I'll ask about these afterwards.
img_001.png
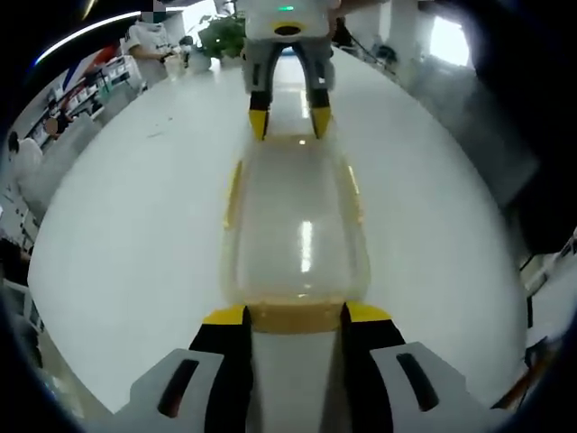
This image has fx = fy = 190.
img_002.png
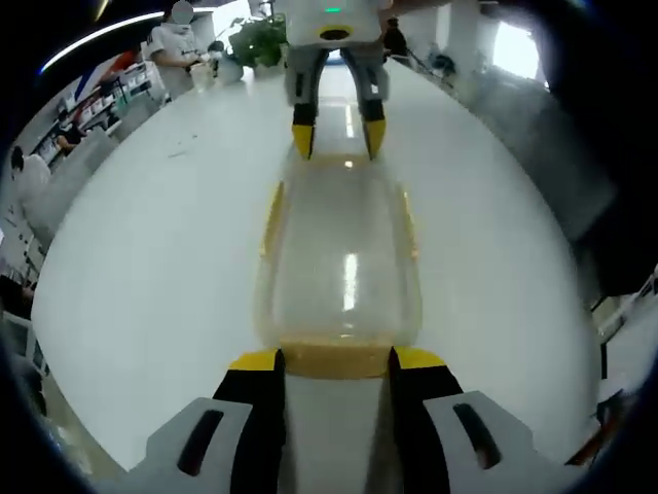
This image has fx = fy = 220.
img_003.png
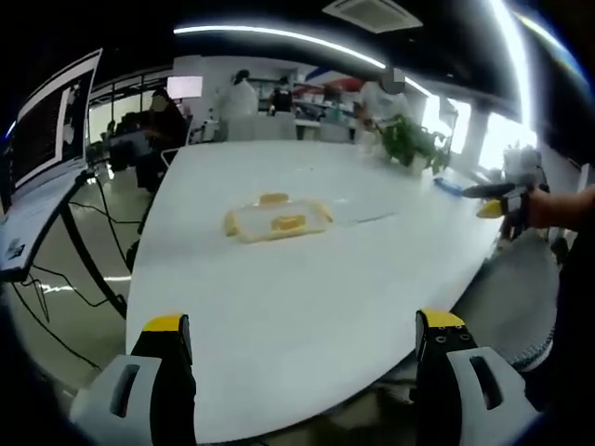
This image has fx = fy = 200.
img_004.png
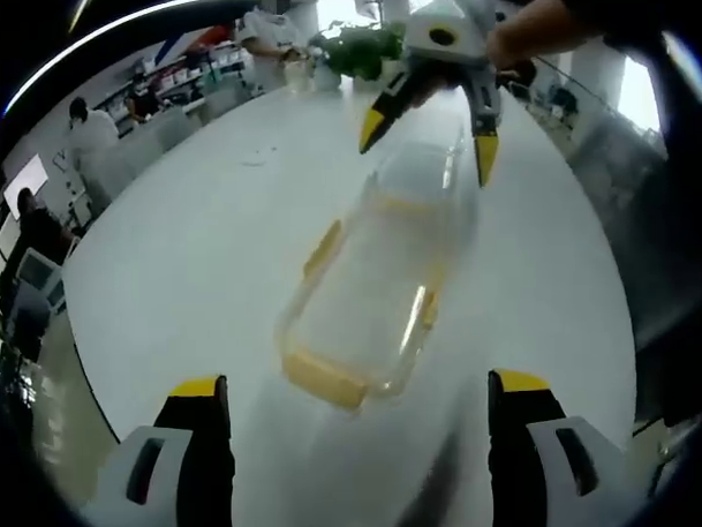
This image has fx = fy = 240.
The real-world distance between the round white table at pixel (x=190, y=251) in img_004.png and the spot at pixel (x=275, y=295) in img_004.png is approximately 15.4 centimetres.
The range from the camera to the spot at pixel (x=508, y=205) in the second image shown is 19.8 centimetres.
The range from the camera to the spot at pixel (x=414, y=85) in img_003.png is 386.4 centimetres.
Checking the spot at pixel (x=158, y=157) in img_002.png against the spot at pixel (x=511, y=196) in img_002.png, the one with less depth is the spot at pixel (x=511, y=196) in img_002.png.
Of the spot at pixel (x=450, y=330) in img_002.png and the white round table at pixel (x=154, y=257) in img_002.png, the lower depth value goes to the spot at pixel (x=450, y=330) in img_002.png.
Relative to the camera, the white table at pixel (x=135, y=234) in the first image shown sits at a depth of 15.5 centimetres.
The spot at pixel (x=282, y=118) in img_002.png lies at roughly 31.3 centimetres from the camera.
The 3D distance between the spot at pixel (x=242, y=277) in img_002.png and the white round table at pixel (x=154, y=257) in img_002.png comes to 11.3 centimetres.
